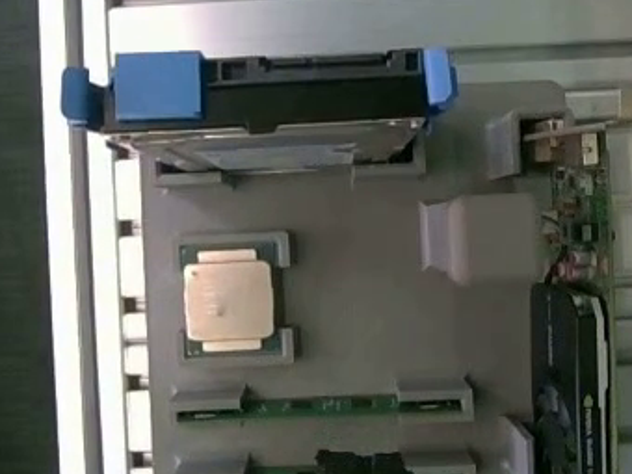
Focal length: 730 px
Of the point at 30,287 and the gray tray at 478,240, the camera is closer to the gray tray at 478,240.
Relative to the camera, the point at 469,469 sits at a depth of 349 millimeters.
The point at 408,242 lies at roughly 370 millimeters from the camera.
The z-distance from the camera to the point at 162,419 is 376 millimeters.
